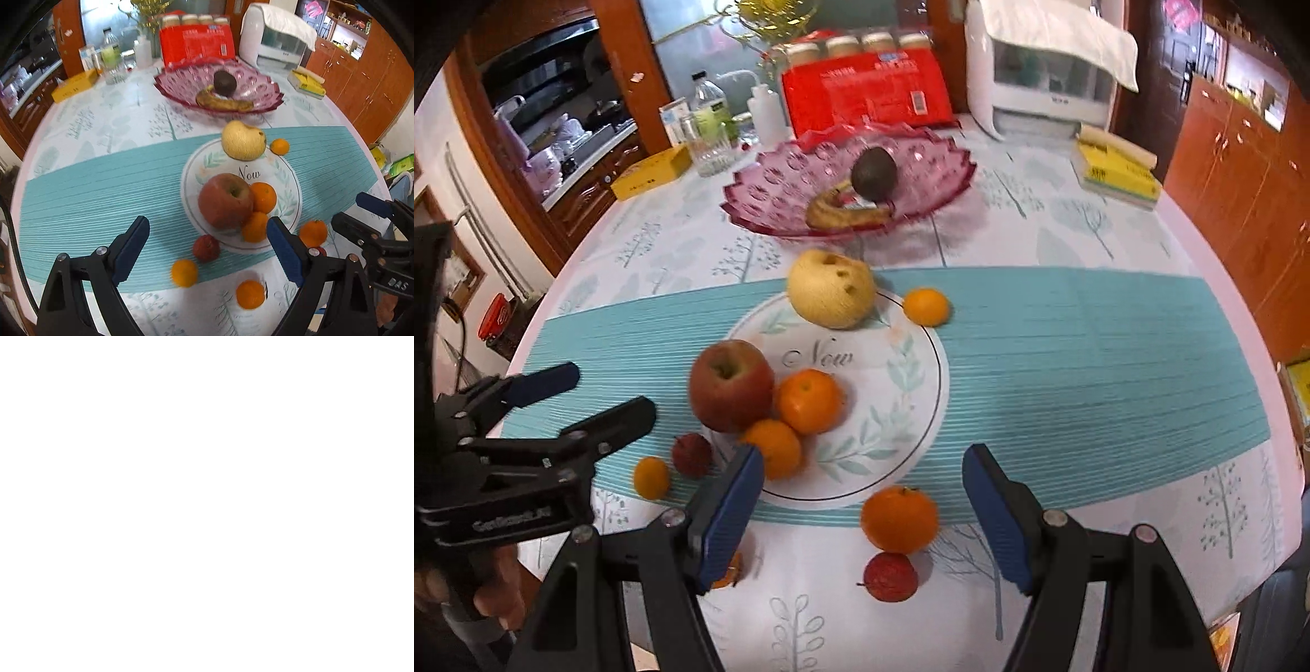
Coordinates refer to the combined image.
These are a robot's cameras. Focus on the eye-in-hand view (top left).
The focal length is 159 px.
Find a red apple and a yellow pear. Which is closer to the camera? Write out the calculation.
Red apple: at (225, 201), depth ≈ 16.4 cm
Yellow pear: at (243, 140), depth ≈ 22.1 cm
Comparison: 16.4 < 22.1
Answer: red apple
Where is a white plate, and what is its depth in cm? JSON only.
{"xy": [292, 186], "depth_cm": 24.8}
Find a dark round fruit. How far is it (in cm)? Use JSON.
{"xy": [225, 82], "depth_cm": 32.1}
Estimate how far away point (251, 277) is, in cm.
17.2
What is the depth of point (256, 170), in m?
0.258
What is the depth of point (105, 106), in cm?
32.6
